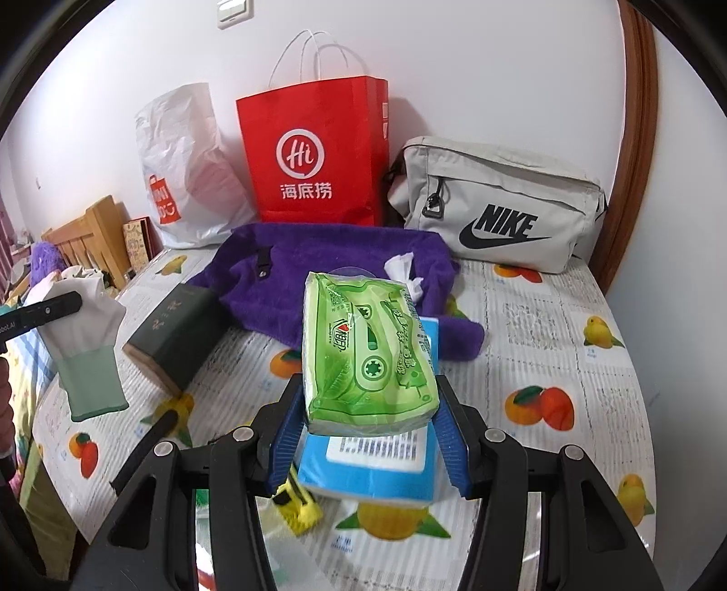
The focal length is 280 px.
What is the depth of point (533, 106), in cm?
33.7
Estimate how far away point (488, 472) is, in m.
0.063
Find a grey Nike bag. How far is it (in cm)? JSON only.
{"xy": [498, 204], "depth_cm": 35.0}
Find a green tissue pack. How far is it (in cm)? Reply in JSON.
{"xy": [369, 382], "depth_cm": 10.0}
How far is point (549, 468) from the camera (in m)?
0.060
